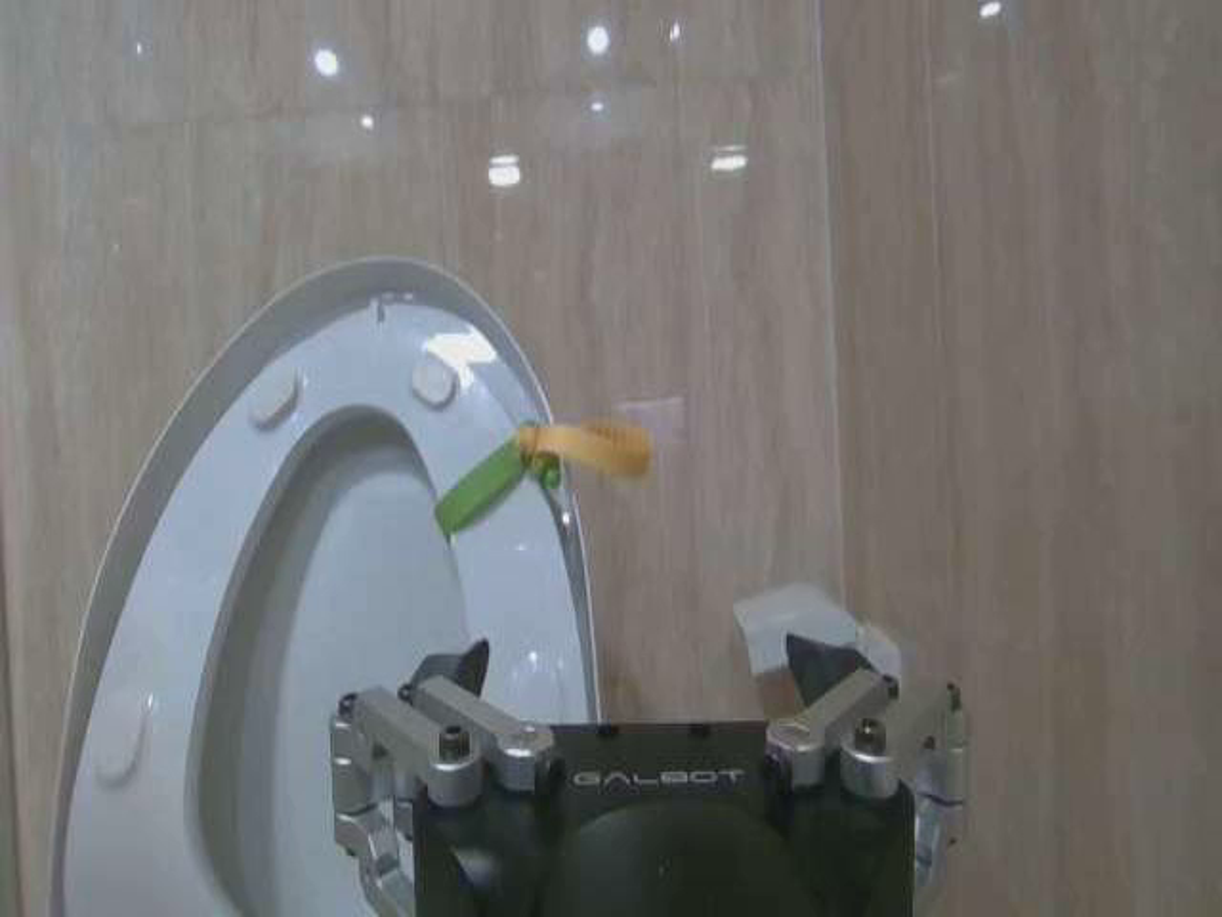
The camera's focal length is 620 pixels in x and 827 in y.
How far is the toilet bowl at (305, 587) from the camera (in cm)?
45.6
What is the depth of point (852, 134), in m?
0.676
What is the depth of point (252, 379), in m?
0.502
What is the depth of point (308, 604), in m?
0.493
